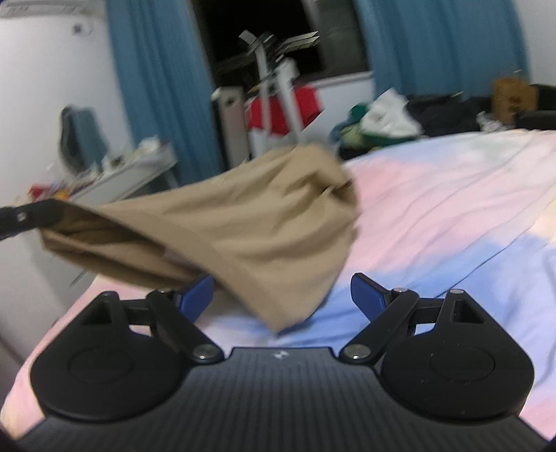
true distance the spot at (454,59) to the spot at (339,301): 168.8 cm
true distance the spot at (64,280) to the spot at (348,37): 219.3 cm
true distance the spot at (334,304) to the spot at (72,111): 194.7 cm
